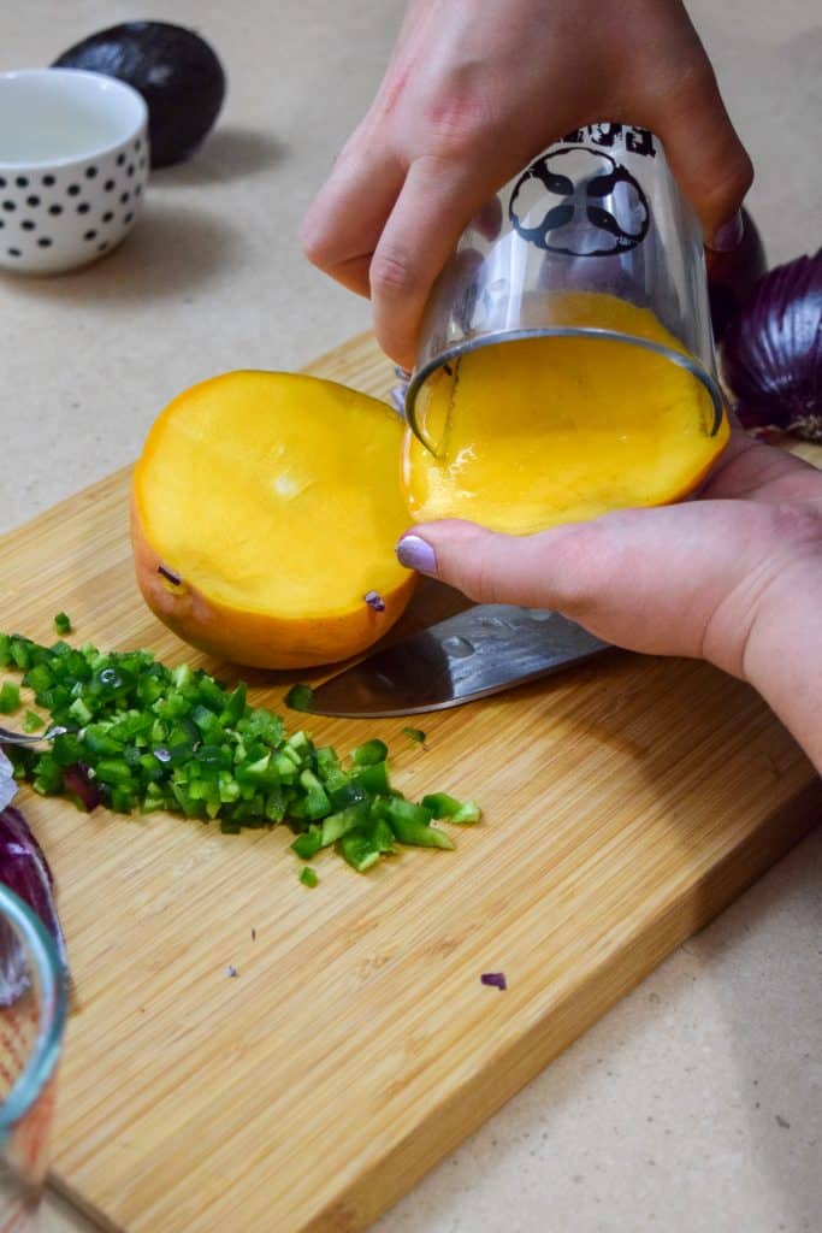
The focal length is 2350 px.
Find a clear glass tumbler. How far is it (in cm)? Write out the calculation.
Location: (568, 259)
Opposite edges: (418, 353), (689, 207)
Size in pixels = sqrt((689 - 418)^2 + (353 - 207)^2) = 308 px
True size ≈ 8.2 cm
Depth = focal length * true size / size in pixels = 2350 * 8.2 / 308 = 62.6 cm
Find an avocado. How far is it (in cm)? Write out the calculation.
Location: (159, 80)
Opposite edges: (101, 30), (211, 124)
Size in pixels = sqrt((211 - 101)^2 + (124 - 30)^2) = 145 px
True size ≈ 5.8 cm
Depth = focal length * true size / size in pixels = 2350 * 5.8 / 145 = 94.0 cm
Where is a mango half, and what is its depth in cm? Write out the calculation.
Location: (272, 519)
Opposite edges: (241, 371), (302, 667)
Size in pixels = sqrt((302 - 241)^2 + (667 - 371)^2) = 302 px
True size ≈ 8.8 cm
Depth = focal length * true size / size in pixels = 2350 * 8.8 / 302 = 68.5 cm
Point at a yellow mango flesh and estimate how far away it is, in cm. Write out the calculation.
Location: (561, 426)
Opposite edges: (403, 466), (707, 393)
Size in pixels = sqrt((707 - 403)^2 + (466 - 393)^2) = 313 px
True size ≈ 8.7 cm
Depth = focal length * true size / size in pixels = 2350 * 8.7 / 313 = 65.3 cm
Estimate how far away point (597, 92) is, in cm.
65.8
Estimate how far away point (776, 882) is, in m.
0.656
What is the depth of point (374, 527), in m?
0.689
